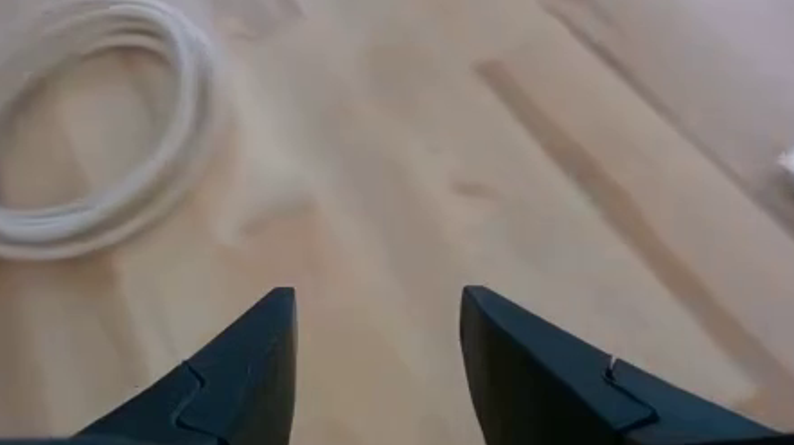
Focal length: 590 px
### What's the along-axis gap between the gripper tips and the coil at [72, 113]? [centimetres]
20.6

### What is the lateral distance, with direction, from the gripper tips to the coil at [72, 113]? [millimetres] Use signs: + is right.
-149

